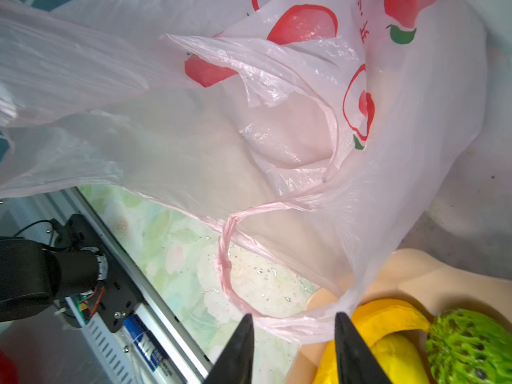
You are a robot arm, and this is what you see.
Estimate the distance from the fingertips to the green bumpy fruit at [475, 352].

175 mm.

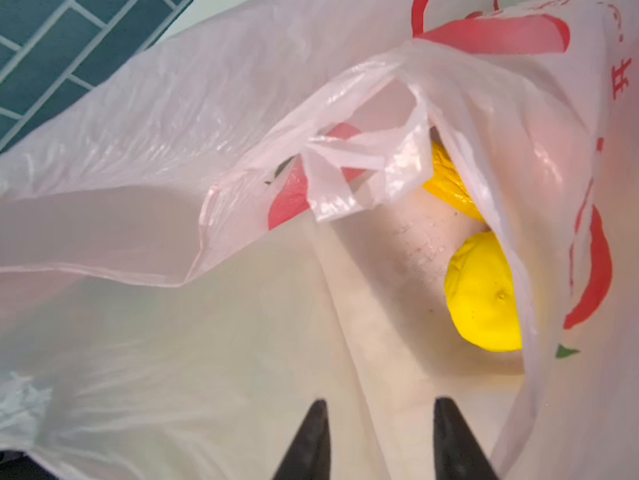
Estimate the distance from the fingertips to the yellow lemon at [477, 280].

130 mm.

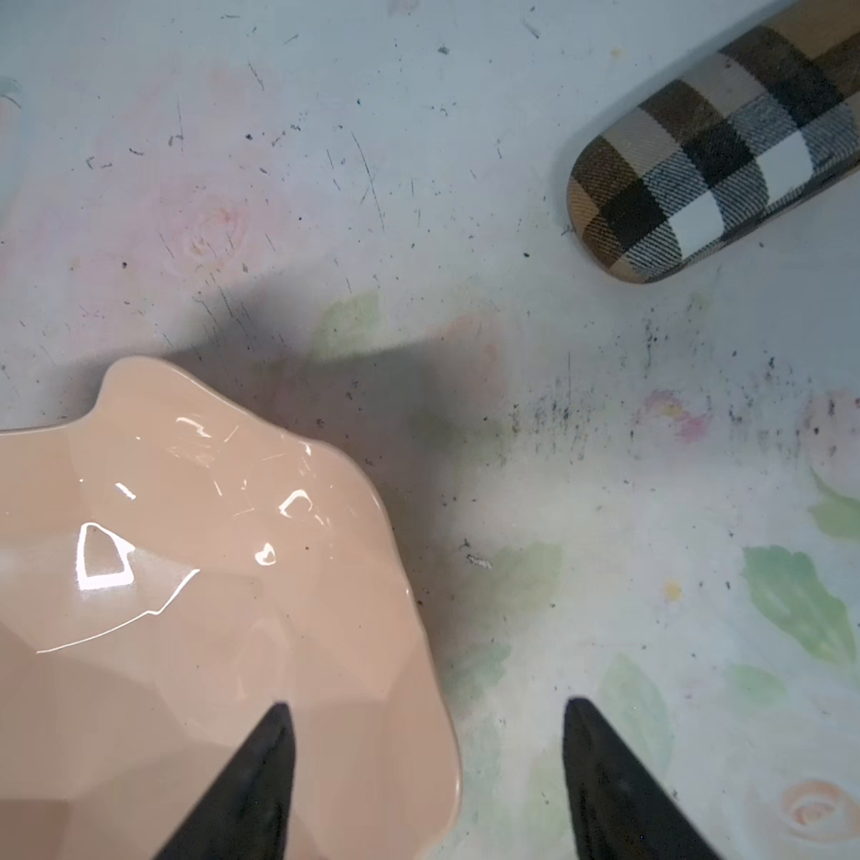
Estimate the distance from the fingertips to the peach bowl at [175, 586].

195 mm.

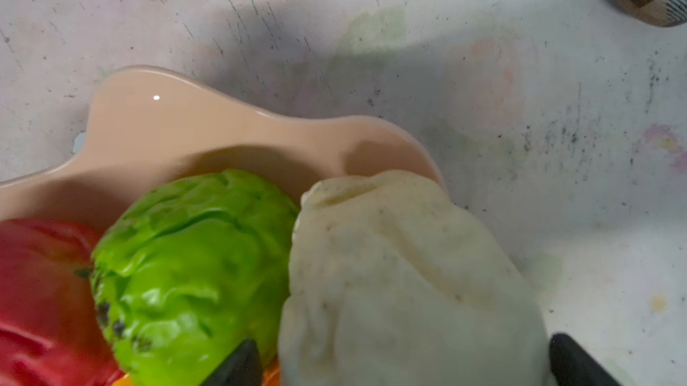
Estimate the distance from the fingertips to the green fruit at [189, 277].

63 mm.

